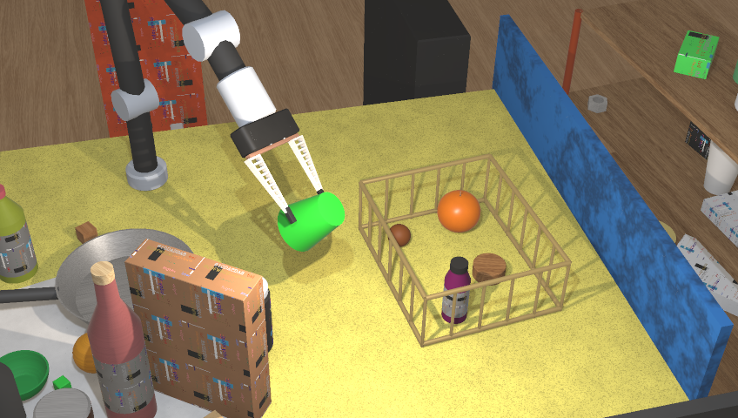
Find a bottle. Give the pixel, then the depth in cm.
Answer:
(453,282), 163.1 cm

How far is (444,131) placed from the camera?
6.949ft

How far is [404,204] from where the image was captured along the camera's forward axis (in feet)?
6.332

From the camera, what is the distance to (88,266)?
1762 mm

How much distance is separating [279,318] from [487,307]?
1.177 feet

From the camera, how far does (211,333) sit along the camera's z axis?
1410 mm

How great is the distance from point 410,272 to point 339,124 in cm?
60.6

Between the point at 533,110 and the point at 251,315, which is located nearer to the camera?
the point at 251,315

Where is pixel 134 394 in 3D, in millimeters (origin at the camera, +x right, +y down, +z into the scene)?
(-345, 273, 1460)

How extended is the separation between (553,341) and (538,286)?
0.098 metres

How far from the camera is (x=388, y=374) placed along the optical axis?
1598 millimetres

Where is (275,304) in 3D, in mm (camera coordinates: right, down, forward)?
(-162, 165, 1716)

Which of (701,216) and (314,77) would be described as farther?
(314,77)

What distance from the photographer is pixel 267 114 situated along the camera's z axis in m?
1.510

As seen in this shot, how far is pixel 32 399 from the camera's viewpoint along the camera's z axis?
154.8 centimetres

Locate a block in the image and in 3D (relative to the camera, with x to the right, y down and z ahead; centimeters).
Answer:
(86, 232), at (-51.5, 4.2, 181.0)

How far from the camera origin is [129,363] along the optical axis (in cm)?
141.7

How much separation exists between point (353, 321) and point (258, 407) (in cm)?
25.6
